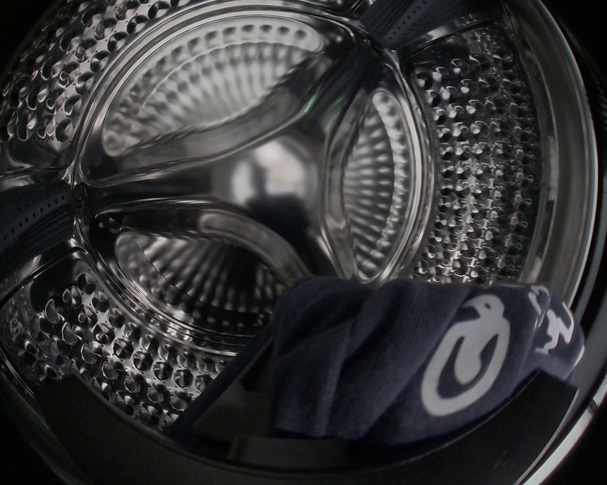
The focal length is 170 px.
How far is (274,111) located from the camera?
0.126 m

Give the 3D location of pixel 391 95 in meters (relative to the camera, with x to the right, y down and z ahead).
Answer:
(0.121, -0.203, 0.170)

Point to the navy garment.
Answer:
[394,356]

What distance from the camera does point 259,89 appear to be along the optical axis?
0.122m

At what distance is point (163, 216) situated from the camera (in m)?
0.142

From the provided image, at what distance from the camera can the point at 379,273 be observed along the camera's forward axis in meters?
0.256

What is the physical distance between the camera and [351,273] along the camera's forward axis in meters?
0.226

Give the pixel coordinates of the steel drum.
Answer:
[251,154]

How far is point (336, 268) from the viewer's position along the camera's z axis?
203 millimetres

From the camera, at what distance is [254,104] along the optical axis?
0.125 m

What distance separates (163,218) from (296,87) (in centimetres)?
18.5

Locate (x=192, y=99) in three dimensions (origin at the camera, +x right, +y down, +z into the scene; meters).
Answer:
(-0.103, -0.133, 0.110)

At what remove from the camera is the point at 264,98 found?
0.412 ft
